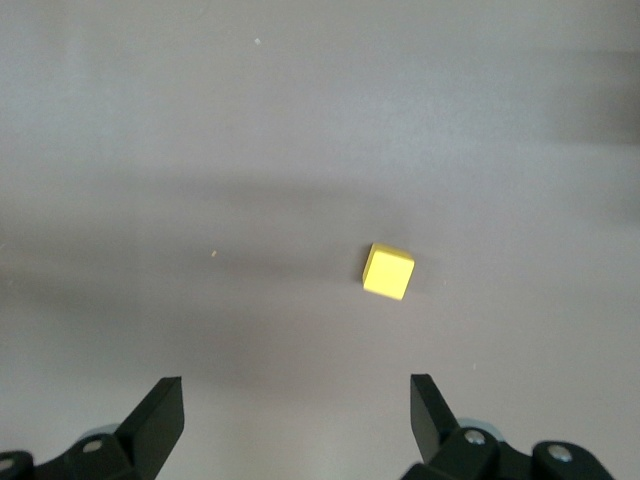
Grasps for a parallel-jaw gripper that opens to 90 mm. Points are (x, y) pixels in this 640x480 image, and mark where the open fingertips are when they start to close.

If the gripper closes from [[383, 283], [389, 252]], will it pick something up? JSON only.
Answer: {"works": false, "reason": "too_narrow"}

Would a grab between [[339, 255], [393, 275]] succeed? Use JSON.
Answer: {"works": false, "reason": "finger_hits_object"}

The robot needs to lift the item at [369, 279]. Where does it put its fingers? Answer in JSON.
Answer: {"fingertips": [[358, 260], [414, 275]]}

